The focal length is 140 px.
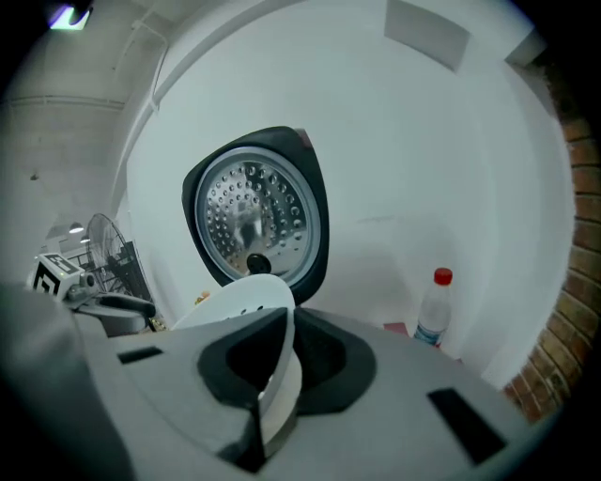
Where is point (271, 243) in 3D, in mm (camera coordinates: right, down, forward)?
(-34, 5, 213)

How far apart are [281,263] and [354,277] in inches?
9.09

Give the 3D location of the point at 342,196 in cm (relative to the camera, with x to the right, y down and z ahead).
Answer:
(11.5, -10.4, 32.0)

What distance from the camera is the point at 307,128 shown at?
305 millimetres

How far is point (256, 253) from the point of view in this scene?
0.228 metres

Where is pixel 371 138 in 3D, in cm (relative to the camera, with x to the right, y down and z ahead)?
(17.9, -23.6, 26.3)

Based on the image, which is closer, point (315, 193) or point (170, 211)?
point (315, 193)

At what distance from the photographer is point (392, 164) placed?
26.2cm

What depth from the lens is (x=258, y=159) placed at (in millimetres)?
168

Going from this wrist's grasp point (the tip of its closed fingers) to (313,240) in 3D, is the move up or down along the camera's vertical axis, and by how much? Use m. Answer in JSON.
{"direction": "up", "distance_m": 0.053}

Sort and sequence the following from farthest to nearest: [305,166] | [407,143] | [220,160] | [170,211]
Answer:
1. [170,211]
2. [407,143]
3. [220,160]
4. [305,166]

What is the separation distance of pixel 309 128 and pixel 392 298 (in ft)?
1.625

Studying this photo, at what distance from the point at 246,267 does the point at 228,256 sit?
0.136ft

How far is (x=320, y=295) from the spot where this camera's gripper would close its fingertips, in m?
0.318

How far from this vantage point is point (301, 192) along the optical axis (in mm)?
167

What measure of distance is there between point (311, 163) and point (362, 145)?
0.776 ft

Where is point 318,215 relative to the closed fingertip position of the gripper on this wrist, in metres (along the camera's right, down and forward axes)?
(0.037, -0.083, 0.061)

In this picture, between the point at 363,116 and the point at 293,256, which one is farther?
the point at 363,116

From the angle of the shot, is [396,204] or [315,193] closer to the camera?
[315,193]

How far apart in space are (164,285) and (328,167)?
1346mm

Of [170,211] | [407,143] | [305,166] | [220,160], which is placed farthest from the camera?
[170,211]

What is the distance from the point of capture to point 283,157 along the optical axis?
154 mm

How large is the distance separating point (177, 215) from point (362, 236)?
2.602ft

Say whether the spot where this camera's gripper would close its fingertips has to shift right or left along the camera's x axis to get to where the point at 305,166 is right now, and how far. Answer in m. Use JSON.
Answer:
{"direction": "right", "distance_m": 0.020}

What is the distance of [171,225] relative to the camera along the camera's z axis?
61.8 centimetres

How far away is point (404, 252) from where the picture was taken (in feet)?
0.960

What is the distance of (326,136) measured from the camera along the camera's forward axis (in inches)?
11.68
